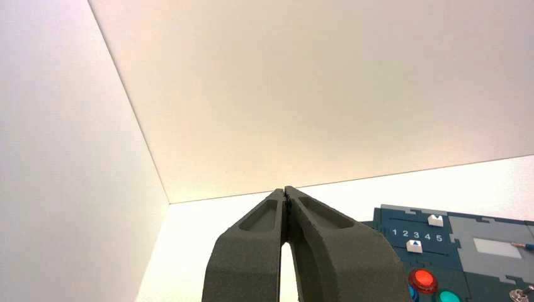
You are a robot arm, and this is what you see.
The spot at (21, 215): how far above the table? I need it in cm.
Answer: It's 25.7 cm up.
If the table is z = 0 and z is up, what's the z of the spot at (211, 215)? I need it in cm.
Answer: Its height is 0.0 cm.
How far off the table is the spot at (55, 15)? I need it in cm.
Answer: It's 42.7 cm up.
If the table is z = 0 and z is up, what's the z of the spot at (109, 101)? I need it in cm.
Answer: Its height is 28.8 cm.
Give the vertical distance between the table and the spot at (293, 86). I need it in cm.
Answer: It's 24.5 cm up.
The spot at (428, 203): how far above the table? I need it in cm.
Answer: It's 0.0 cm up.
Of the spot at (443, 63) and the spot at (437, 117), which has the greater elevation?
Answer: It's the spot at (443, 63).
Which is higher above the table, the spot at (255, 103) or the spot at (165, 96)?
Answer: The spot at (165, 96) is higher.
